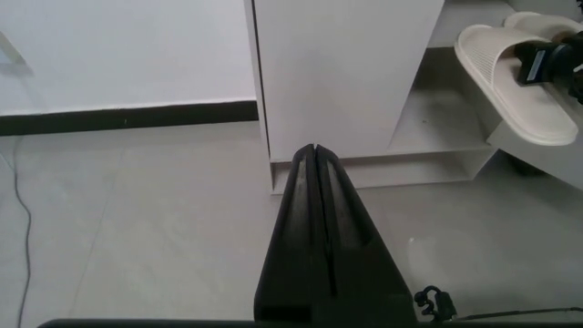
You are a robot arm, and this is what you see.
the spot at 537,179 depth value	80.5cm
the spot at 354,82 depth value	49.9cm
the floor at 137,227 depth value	72.0cm
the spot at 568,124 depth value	35.8cm
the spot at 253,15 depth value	39.5cm
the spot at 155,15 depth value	64.9cm
